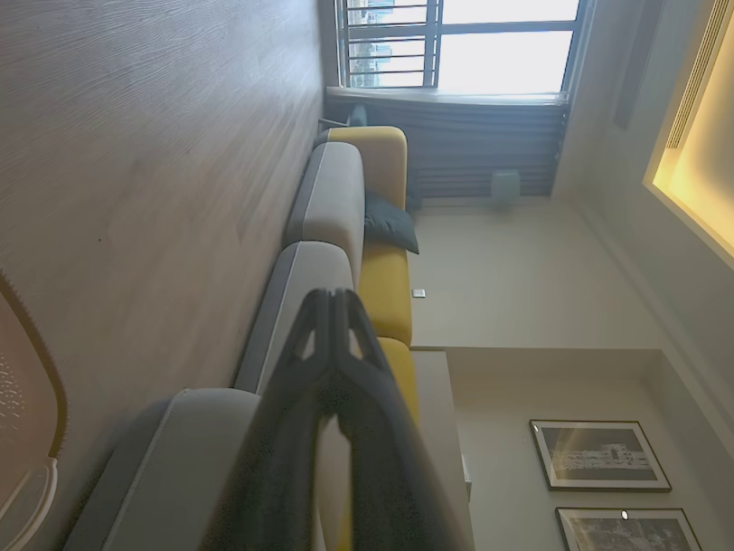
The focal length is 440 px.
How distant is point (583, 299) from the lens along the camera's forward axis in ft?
9.850

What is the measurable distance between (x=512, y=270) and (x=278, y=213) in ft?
6.285

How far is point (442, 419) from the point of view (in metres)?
2.239

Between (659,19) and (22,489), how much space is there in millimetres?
4150

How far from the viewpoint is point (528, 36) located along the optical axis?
3458mm

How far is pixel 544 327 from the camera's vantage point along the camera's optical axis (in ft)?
9.172

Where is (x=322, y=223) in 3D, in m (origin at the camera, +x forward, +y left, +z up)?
(2.048, 0.215, 0.240)

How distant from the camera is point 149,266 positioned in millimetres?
909

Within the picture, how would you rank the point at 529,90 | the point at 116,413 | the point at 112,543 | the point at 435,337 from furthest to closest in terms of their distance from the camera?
the point at 529,90 → the point at 435,337 → the point at 116,413 → the point at 112,543

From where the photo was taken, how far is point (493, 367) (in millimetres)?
2763

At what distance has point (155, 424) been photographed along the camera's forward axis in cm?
74.5

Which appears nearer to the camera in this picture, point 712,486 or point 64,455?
point 64,455

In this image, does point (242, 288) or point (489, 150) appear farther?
point (489, 150)

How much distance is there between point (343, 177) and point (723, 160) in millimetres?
2455

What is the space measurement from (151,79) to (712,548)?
2.888 metres

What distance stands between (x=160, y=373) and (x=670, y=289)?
3.083 meters

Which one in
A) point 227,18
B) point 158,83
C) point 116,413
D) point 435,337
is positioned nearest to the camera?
point 116,413

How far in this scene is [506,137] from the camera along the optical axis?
3728 millimetres

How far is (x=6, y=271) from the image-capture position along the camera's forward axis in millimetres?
545

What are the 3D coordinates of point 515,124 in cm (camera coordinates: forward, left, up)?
(366.7, -123.0, 125.8)

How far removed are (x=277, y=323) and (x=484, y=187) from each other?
9.690 feet

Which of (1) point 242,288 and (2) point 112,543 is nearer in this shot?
(2) point 112,543

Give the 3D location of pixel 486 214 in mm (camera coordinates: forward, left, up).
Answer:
(3844, -1021, 523)
